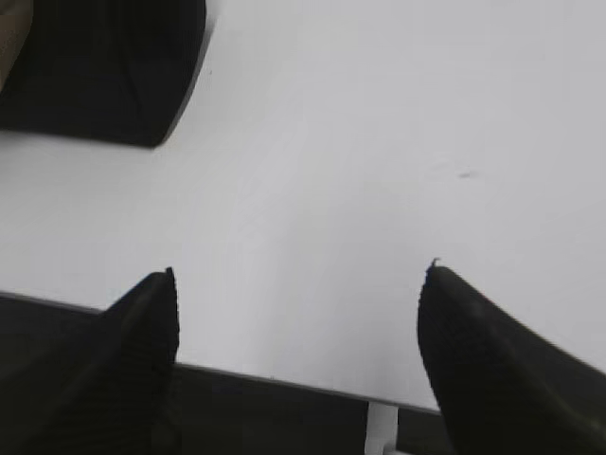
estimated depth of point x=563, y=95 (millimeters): 382
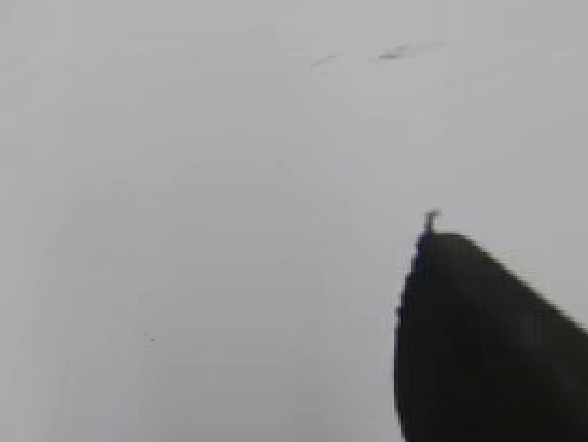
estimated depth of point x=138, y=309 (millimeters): 318
